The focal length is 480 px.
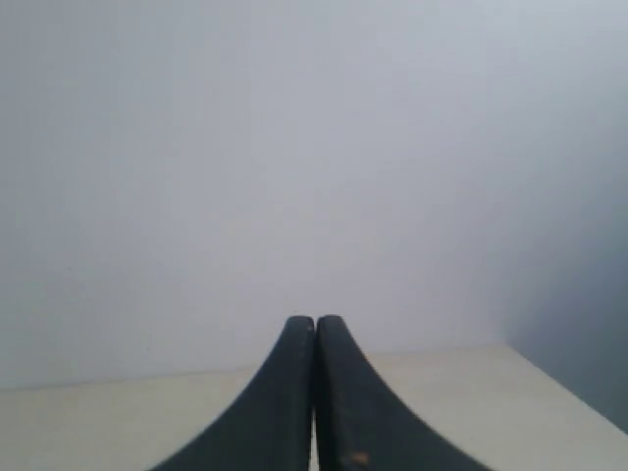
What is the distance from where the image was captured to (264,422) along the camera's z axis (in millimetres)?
73

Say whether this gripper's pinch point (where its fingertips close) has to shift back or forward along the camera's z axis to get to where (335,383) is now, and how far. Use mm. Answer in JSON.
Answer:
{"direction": "back", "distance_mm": 35}

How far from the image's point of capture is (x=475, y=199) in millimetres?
683

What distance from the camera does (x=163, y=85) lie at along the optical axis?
58.7cm

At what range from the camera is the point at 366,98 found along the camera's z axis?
2.041 feet

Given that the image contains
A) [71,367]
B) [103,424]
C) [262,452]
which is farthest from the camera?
[71,367]

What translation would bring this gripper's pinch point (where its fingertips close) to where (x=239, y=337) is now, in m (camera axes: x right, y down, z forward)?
(-0.103, 0.140, 0.571)

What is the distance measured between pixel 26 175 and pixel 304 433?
64.0 centimetres

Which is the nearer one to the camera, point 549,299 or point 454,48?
point 454,48

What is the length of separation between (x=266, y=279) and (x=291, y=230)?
79mm

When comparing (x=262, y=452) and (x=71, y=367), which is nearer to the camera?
(x=262, y=452)

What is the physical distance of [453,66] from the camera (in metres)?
0.627

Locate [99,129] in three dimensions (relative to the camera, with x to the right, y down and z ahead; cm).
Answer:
(-26.0, -10.7, 59.6)

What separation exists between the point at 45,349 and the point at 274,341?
0.306 metres

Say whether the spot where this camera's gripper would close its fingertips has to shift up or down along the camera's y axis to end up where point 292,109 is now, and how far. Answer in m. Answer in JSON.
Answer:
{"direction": "up", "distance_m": 0.168}

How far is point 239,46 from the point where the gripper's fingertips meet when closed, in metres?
0.525

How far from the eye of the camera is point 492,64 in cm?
63.3

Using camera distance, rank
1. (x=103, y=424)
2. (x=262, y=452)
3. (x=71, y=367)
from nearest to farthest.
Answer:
(x=262, y=452) < (x=103, y=424) < (x=71, y=367)

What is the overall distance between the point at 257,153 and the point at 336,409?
566mm

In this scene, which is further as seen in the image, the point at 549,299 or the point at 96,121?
the point at 549,299

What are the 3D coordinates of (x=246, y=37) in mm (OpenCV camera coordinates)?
(-79, -213, 579)

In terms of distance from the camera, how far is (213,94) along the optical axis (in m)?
0.597

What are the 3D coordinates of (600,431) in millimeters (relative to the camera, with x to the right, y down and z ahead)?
(324, 242, 549)

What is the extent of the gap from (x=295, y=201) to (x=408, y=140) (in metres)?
0.171

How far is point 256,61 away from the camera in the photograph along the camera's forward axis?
23.21 inches

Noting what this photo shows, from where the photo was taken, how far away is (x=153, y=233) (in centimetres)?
64.1

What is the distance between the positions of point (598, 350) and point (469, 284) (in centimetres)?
25.7
